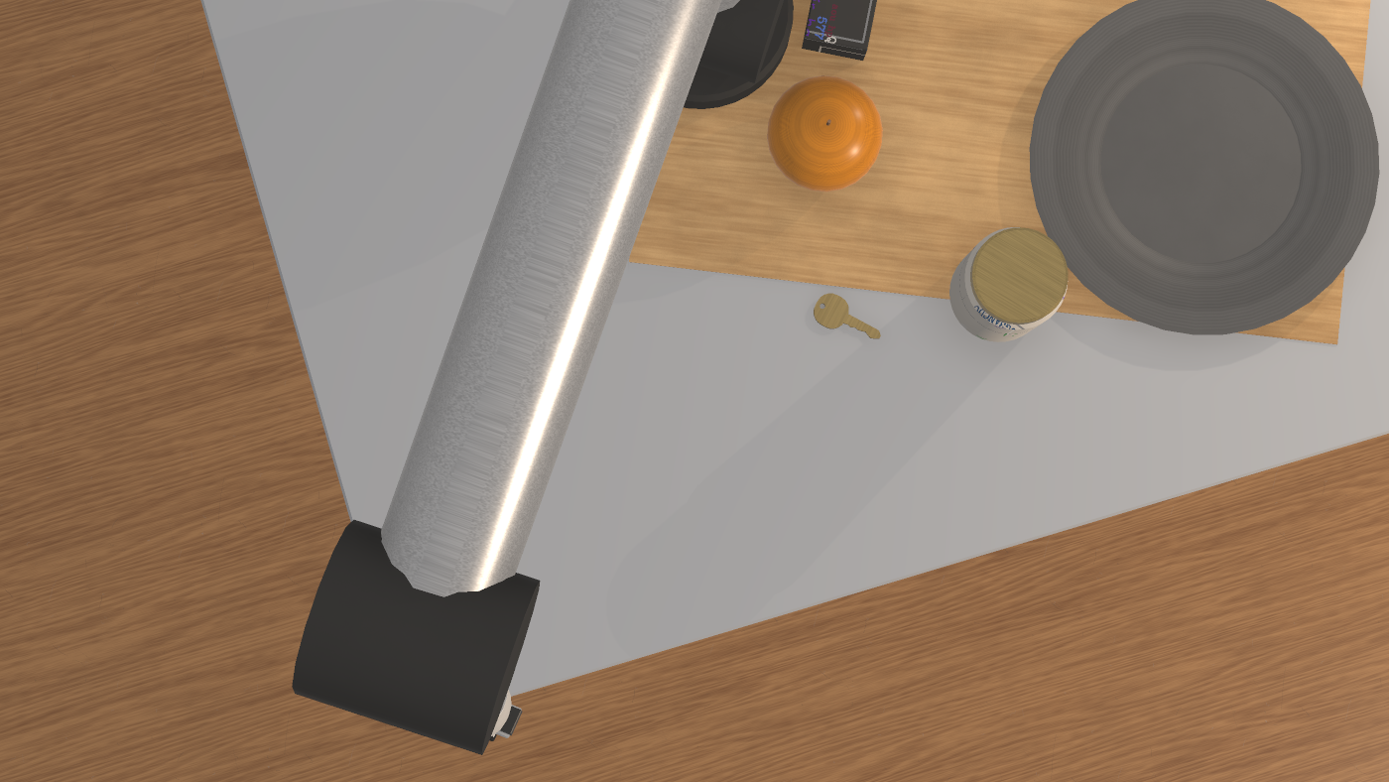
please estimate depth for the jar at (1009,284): 1.63 m.
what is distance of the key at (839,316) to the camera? 1.74 m.
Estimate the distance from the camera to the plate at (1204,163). 1.75 m.
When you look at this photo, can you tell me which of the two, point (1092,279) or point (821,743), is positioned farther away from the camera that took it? Point (821,743).
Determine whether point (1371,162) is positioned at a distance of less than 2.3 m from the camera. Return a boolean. True
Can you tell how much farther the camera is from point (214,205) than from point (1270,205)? 0.77 m.
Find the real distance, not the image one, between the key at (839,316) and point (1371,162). 0.40 m.
